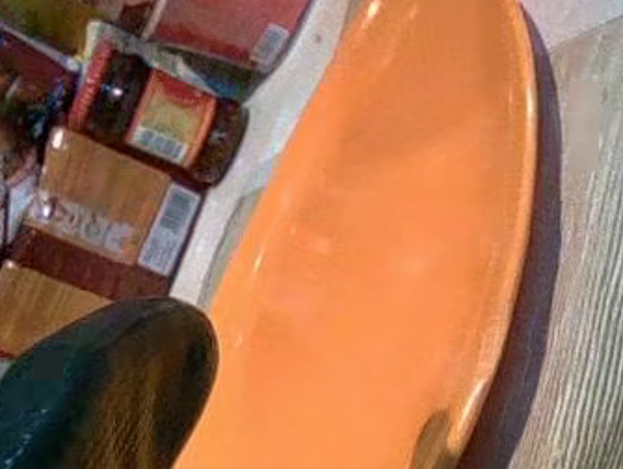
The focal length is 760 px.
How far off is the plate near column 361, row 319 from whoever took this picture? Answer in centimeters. About 22.2 cm.
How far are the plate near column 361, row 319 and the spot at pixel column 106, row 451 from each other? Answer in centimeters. About 15.0 cm.
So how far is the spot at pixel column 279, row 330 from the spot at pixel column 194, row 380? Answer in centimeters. About 17.9 cm.
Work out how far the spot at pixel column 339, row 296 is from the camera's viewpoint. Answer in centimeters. About 24.6 cm.
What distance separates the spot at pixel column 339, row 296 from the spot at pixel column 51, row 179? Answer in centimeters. About 32.3 cm.
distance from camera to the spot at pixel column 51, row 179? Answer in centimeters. About 50.8 cm.
